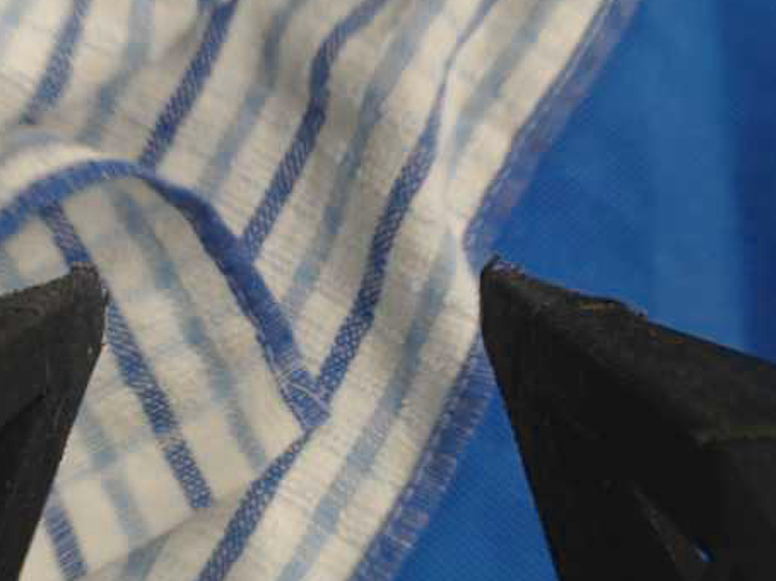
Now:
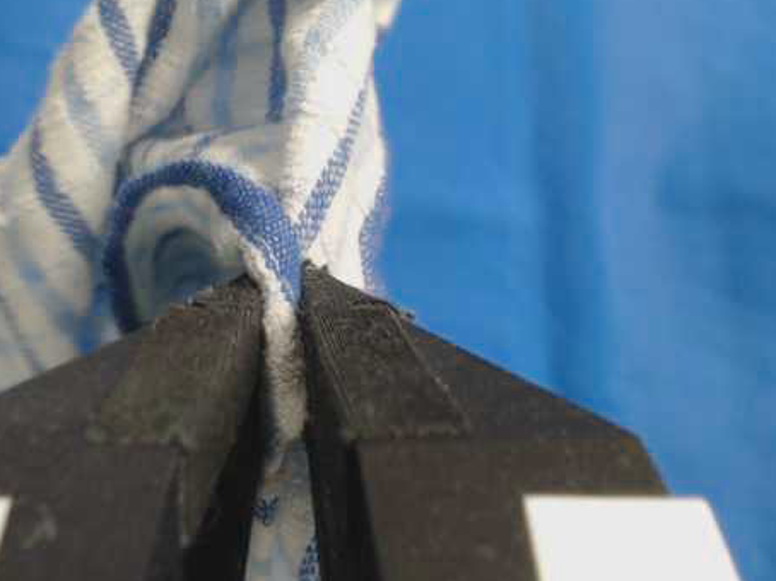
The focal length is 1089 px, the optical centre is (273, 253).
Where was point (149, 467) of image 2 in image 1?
on the gripper
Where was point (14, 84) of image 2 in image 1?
out of view
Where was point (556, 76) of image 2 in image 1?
out of view
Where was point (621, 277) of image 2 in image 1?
out of view
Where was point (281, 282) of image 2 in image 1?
moved
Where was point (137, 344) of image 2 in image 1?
on the gripper
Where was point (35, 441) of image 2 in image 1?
on the gripper
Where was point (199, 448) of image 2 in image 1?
on the gripper
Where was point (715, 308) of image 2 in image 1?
out of view
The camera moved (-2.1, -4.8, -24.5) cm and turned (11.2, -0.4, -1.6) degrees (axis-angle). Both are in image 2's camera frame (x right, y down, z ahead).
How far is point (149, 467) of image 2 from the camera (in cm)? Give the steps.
Same point in image 1: it moves with the camera, so can't triangulate
Depth by eye ≈ 9.0 cm
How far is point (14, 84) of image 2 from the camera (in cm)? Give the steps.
Same point in image 1: out of view, so can't triangulate
Depth by eye ≈ 52.6 cm
